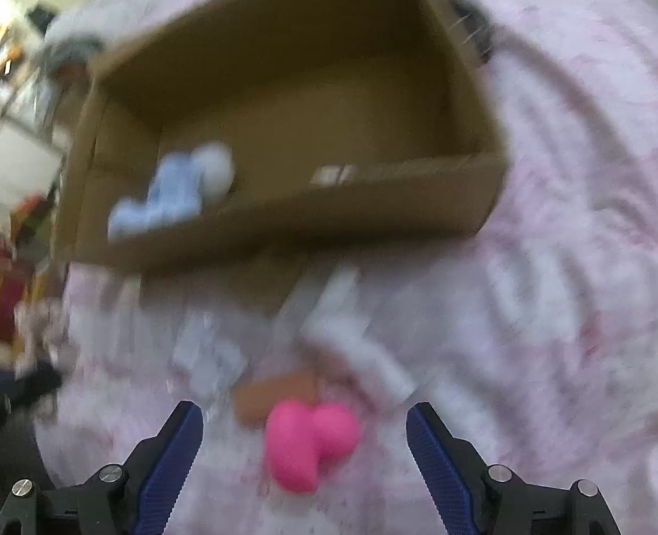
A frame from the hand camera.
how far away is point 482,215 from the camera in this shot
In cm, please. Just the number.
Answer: 16.0
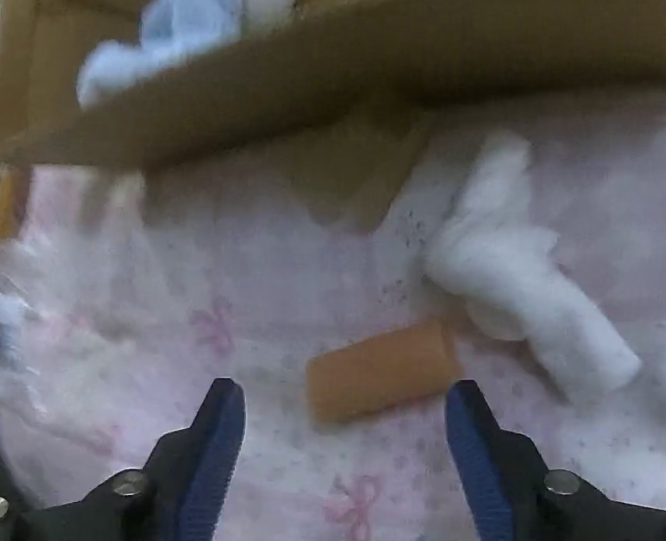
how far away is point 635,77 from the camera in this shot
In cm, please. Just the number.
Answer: 12.1
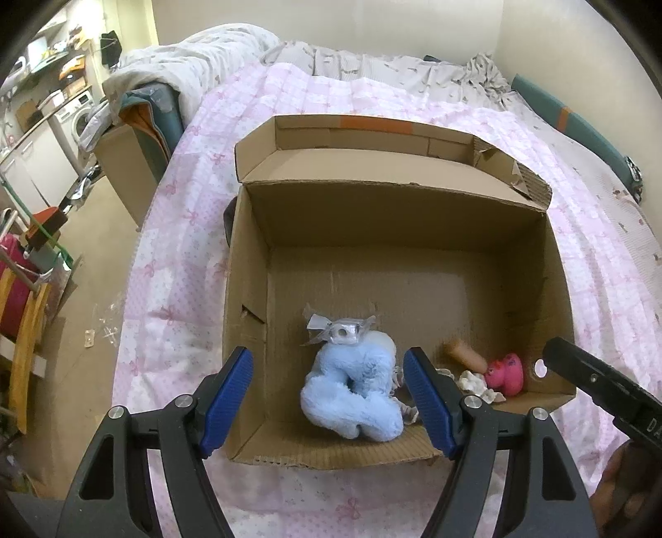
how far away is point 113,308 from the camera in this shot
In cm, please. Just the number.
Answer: 77.8
